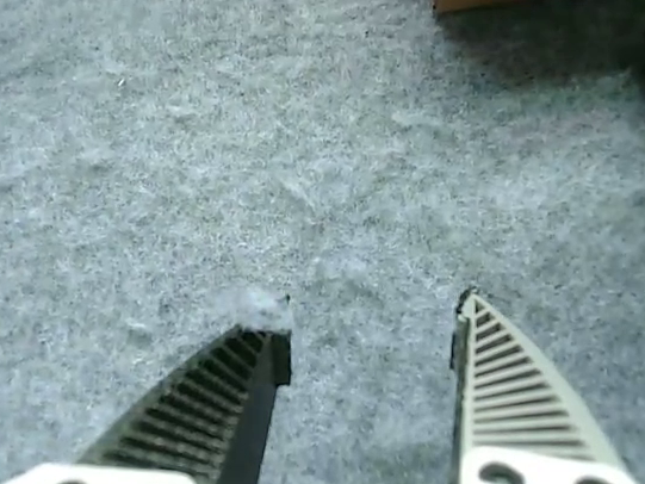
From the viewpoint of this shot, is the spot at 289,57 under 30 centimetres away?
Yes.
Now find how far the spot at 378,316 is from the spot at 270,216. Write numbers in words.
Four centimetres.
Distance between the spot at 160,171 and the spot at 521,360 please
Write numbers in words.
Twelve centimetres.
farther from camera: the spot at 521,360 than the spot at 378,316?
No.
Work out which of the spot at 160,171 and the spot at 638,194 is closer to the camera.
The spot at 638,194.
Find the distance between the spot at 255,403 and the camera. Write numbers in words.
Ten centimetres.
